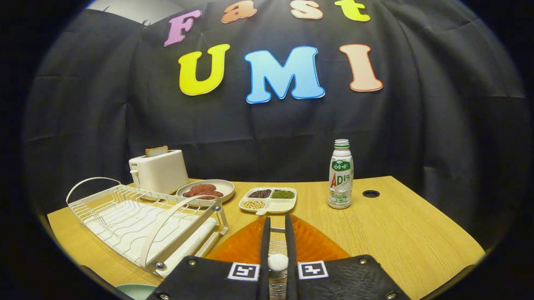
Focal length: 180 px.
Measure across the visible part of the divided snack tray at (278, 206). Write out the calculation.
Physical span ≈ 15.9 cm
Edge pixels: (239, 201), (296, 201)
Apparent span = 296 − 239 = 57 px
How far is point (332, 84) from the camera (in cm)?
68.5
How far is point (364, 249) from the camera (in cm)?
23.8
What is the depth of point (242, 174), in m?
0.764
